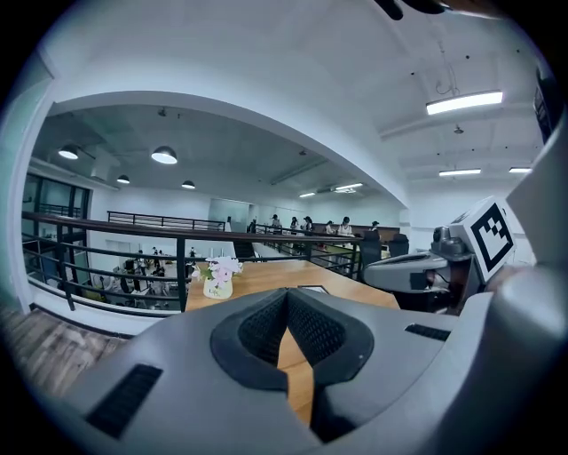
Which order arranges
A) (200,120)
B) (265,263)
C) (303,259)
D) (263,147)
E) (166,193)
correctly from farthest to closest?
(166,193) → (263,147) → (200,120) → (303,259) → (265,263)

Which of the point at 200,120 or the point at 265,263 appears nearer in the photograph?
the point at 265,263

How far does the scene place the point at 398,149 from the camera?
2.863 metres

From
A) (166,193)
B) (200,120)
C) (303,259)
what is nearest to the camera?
(303,259)

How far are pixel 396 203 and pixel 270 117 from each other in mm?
4631

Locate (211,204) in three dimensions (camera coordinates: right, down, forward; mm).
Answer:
(-3238, -912, 5459)

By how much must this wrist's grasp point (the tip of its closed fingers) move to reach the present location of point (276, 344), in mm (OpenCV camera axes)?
(-14, 38, -27)

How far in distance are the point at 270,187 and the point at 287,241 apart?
16.163 ft

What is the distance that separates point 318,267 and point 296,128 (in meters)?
1.522

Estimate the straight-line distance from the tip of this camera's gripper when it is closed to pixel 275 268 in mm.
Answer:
942

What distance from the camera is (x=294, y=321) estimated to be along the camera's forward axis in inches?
3.63

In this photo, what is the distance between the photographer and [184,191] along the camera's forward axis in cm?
486.7

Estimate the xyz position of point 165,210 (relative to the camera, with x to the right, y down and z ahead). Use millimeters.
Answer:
(-5017, -642, 4516)

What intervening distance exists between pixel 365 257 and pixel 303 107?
7.701ft

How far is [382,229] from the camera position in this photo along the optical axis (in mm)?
4820

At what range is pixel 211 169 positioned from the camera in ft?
15.800

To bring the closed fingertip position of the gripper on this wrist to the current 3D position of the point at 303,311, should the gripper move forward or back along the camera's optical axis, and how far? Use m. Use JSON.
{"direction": "back", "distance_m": 0.025}

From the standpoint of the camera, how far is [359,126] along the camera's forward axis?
86.29 inches

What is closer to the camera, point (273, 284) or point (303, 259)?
point (273, 284)

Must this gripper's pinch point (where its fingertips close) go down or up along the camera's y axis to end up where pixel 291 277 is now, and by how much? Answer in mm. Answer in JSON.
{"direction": "down", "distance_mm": 298}

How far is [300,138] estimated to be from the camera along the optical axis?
1.477 meters

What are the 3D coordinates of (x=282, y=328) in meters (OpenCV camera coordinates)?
(-0.002, 0.085, 0.095)

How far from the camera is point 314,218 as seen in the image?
602.7 cm

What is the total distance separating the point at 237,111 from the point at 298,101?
2.909ft

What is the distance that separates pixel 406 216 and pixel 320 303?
6197mm

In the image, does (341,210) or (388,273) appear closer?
(388,273)

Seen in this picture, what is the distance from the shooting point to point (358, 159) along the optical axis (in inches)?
81.16
